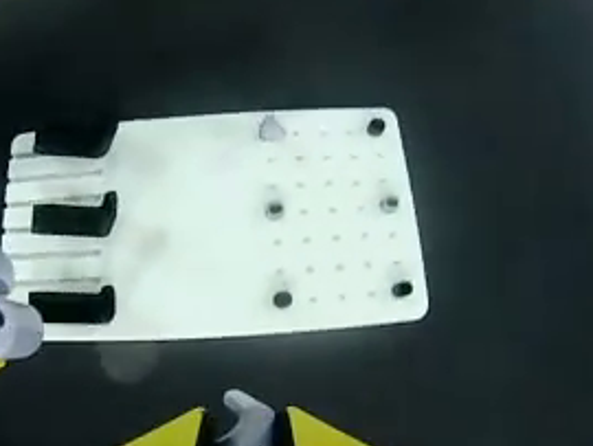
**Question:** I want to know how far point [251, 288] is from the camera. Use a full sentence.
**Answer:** Point [251, 288] sits 0.297 metres from the camera.

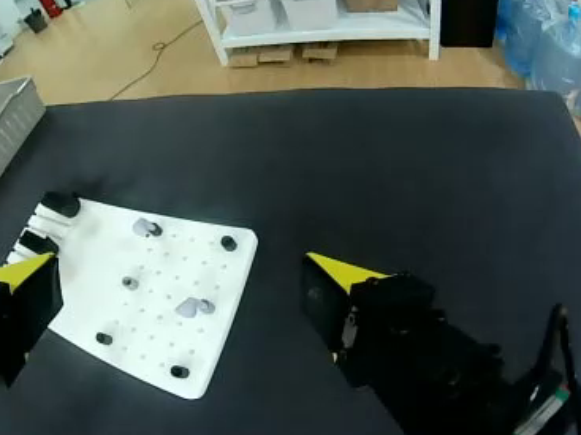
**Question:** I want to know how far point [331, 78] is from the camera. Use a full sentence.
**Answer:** Point [331, 78] sits 1.503 metres from the camera.

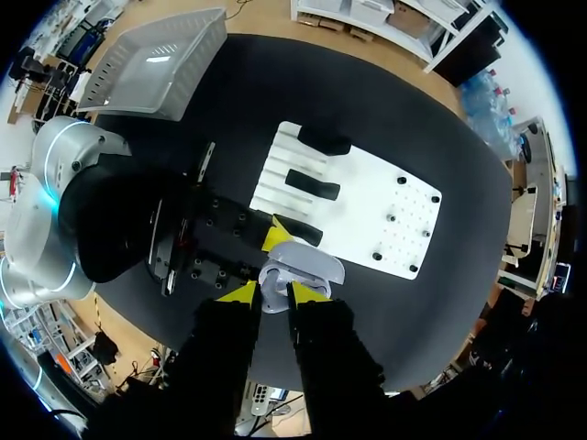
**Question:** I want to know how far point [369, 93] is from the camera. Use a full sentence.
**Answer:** Point [369, 93] sits 0.255 metres from the camera.

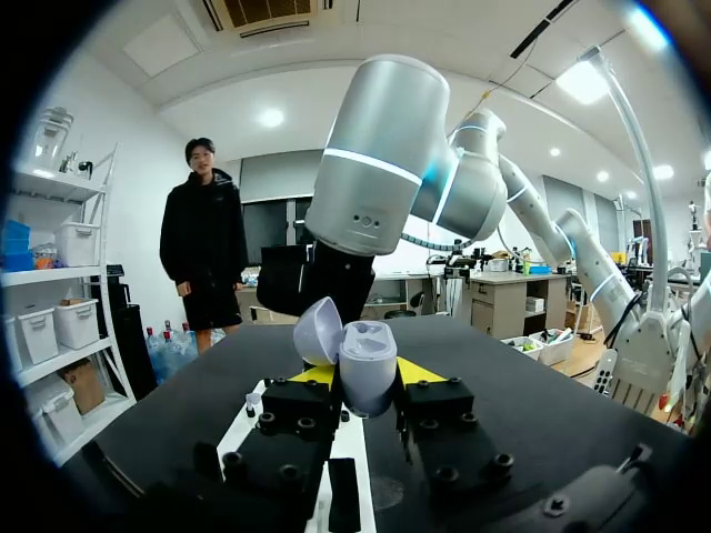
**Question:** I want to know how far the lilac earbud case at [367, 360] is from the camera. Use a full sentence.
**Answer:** The lilac earbud case at [367, 360] sits 0.092 metres from the camera.

